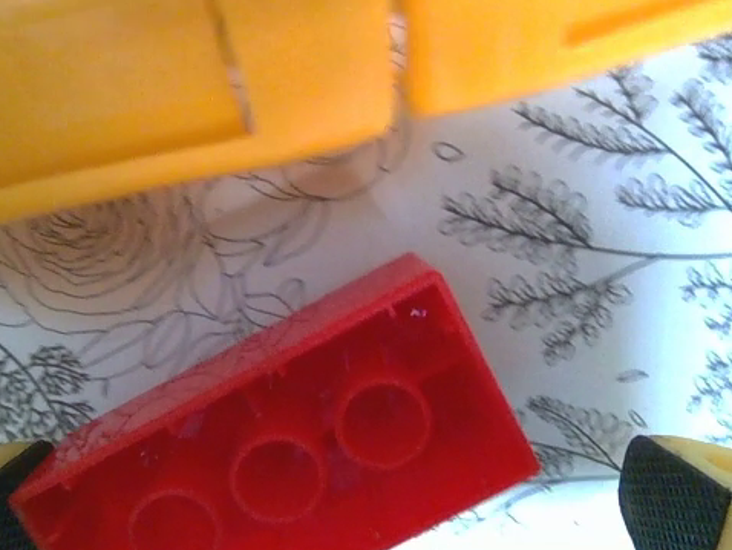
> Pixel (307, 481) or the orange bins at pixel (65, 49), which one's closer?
The orange bins at pixel (65, 49)
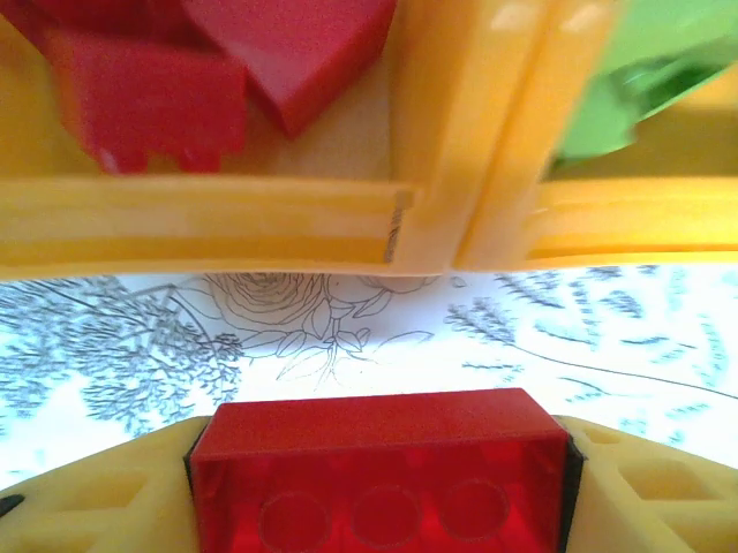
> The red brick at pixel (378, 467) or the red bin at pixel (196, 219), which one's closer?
The red brick
